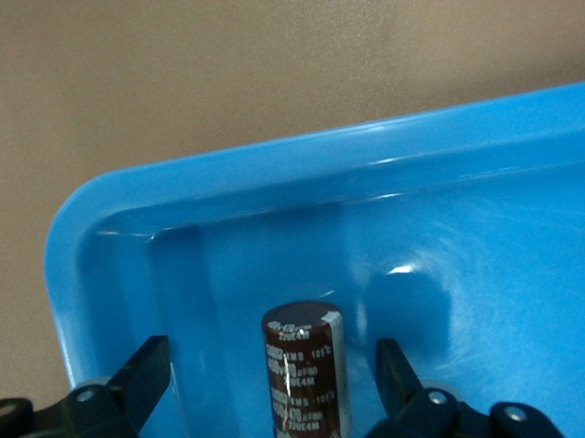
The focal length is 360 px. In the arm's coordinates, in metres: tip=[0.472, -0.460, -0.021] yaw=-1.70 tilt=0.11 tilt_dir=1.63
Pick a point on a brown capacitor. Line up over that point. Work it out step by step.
Brown capacitor: pixel (305, 369)
Spot straight below the gripper: (273, 356)
Offset right in the picture ≈ 0.019 m
Offset up in the picture ≈ 0.018 m (measured in the arm's xy plane; from this camera angle, the point appears below the landing spot)
Picture right, in the arm's axes = (cos(yaw), sin(yaw)) = (cos(-1.70), sin(-1.70)) = (-0.129, -0.992)
Picture up, in the arm's axes = (-sin(yaw), cos(yaw)) = (0.992, -0.129)
Move = offset right · picture right + offset up · picture up = 0.019 · (-0.129, -0.992) + 0.018 · (0.992, -0.129) = (0.015, -0.021) m
Target = tip + move = (0.472, -0.460) + (0.015, -0.021) = (0.487, -0.481) m
Distance to move = √(0.015² + (-0.021)²) = 0.026 m
Lined up already (within 0.02 m)? 0.026 ≥ 0.02, so no
